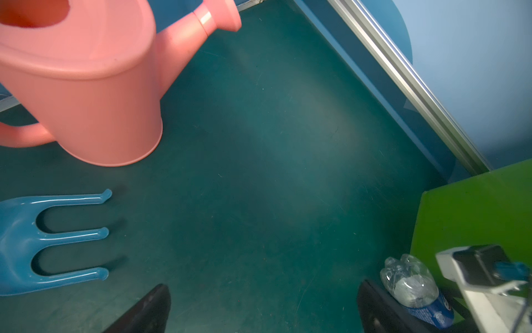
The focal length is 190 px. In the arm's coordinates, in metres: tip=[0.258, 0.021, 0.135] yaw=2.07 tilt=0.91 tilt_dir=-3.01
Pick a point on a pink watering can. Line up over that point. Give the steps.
Pink watering can: pixel (86, 86)
Where the gripper would land: (211, 271)
Gap right in the image: about -0.098 m
Gap up in the image: about 0.098 m
Image right, in the arm's axes = (cos(yaw), sin(yaw)) = (cos(2.07), sin(2.07)) = (-0.479, 0.878)
Image up, in the arm's axes = (-sin(yaw), cos(yaw)) = (-0.878, -0.479)
Move = gap right * image right + gap up * image up = -0.098 * (-0.479, 0.878) + 0.098 * (-0.878, -0.479) = (-0.039, -0.133) m
Target = tip + move = (0.258, 0.021) + (-0.039, -0.133) = (0.219, -0.112) m
Length of the move = sqrt((-0.039)^2 + (-0.133)^2) = 0.139 m
Lined up before moving (within 0.02 m)? 0.139 >= 0.02, so no
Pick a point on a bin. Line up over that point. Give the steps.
Bin: pixel (474, 210)
Where the gripper would land: (211, 271)
Gap right in the image: about 0.420 m
Gap up in the image: about 0.079 m
Image right, in the arm's axes = (cos(yaw), sin(yaw)) = (cos(2.07), sin(2.07)) = (-0.479, 0.878)
Image up, in the arm's axes = (-sin(yaw), cos(yaw)) = (-0.878, -0.479)
Move = gap right * image right + gap up * image up = 0.420 * (-0.479, 0.878) + 0.079 * (-0.878, -0.479) = (-0.271, 0.331) m
Target = tip + move = (0.258, 0.021) + (-0.271, 0.331) = (-0.013, 0.352) m
Length of the move = sqrt((-0.271)^2 + 0.331^2) = 0.428 m
Lined up before moving (within 0.02 m)? 0.428 >= 0.02, so no
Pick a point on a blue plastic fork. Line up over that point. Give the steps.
Blue plastic fork: pixel (43, 239)
Where the gripper would land: (211, 271)
Gap right in the image: about -0.141 m
Gap up in the image: about 0.028 m
Image right, in the arm's axes = (cos(yaw), sin(yaw)) = (cos(2.07), sin(2.07)) = (-0.479, 0.878)
Image up, in the arm's axes = (-sin(yaw), cos(yaw)) = (-0.878, -0.479)
Move = gap right * image right + gap up * image up = -0.141 * (-0.479, 0.878) + 0.028 * (-0.878, -0.479) = (0.043, -0.137) m
Target = tip + move = (0.258, 0.021) + (0.043, -0.137) = (0.301, -0.116) m
Length of the move = sqrt(0.043^2 + (-0.137)^2) = 0.144 m
Lined up before moving (within 0.02 m)? 0.144 >= 0.02, so no
